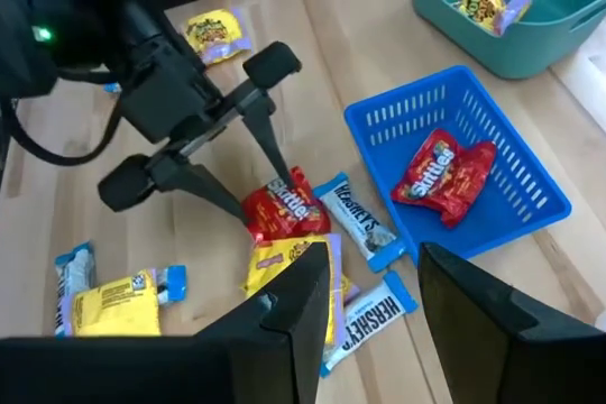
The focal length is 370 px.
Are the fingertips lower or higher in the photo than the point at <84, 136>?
lower
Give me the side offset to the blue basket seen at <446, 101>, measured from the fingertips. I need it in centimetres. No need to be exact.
8 centimetres right
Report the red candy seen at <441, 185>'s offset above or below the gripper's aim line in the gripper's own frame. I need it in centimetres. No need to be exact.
4 centimetres down
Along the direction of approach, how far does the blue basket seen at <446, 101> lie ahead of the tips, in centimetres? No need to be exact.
24 centimetres
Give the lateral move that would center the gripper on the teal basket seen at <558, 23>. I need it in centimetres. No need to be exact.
16 centimetres right
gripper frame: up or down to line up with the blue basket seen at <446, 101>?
up
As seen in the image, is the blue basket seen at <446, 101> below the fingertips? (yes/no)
no
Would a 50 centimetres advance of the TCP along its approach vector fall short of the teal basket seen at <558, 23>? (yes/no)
no
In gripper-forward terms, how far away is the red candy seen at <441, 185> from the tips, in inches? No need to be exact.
8 inches
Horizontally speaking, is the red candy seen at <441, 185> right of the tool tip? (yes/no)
yes
